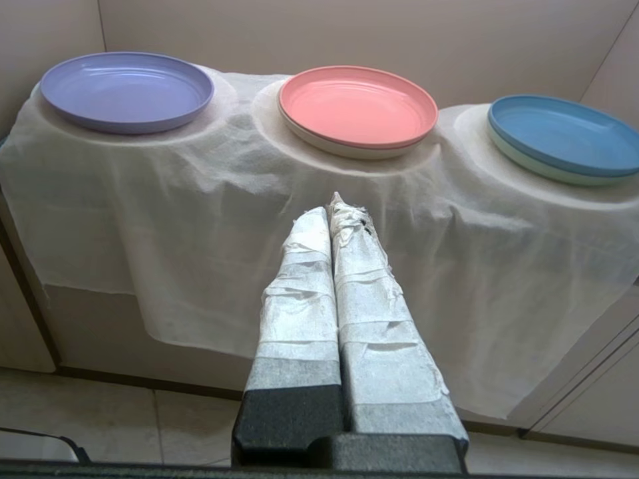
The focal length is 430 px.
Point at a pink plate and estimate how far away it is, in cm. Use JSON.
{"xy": [353, 104], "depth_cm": 56.5}
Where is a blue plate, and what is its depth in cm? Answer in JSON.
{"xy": [566, 134], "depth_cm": 58.0}
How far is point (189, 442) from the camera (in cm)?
71.4
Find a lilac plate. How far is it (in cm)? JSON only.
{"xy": [122, 92], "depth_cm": 53.8}
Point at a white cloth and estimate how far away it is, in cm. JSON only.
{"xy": [154, 215], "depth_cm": 47.8}
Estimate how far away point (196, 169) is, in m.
0.469
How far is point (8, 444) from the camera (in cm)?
44.8
